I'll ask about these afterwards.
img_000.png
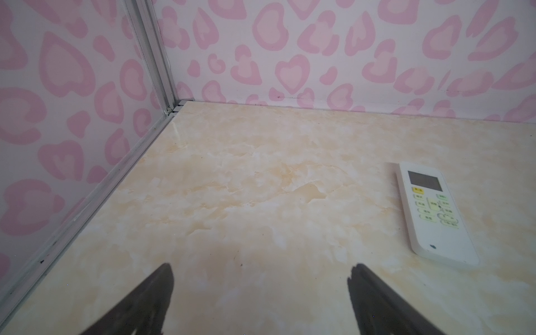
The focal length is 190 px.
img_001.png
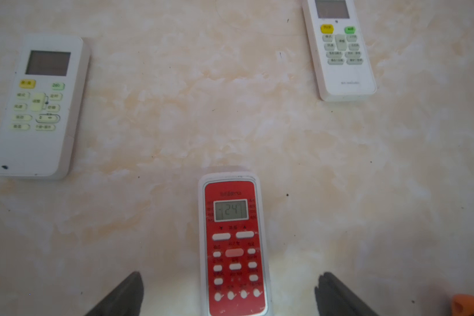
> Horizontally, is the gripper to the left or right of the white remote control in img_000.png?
left
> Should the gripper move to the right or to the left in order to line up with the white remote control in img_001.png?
right
